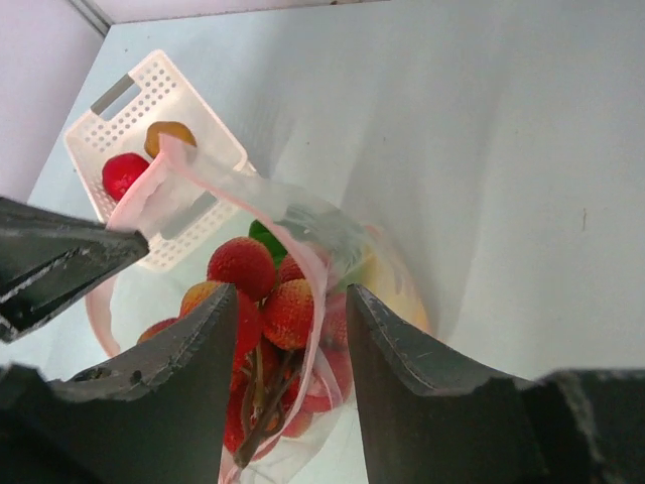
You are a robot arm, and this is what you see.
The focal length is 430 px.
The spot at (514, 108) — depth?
52.6 centimeters.
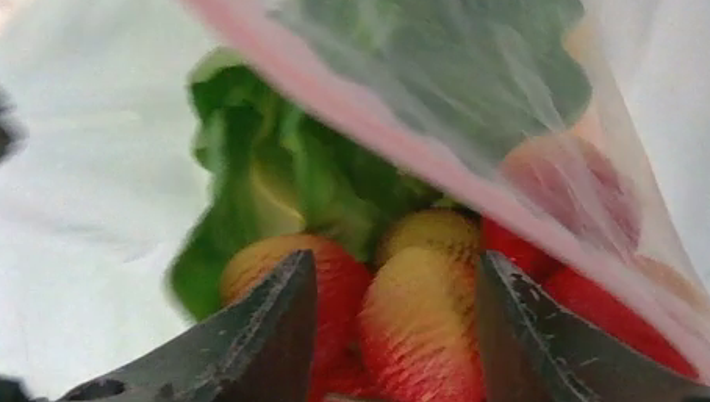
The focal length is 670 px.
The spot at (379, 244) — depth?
18.8 centimeters.
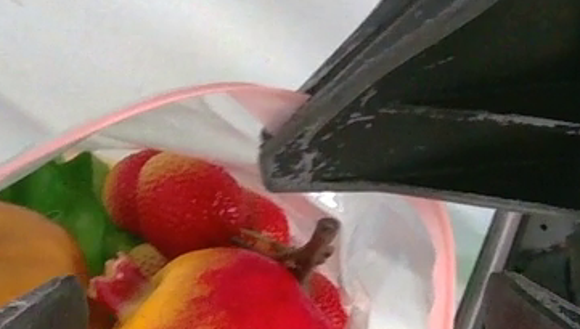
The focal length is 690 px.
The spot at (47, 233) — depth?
21.7 centimeters.
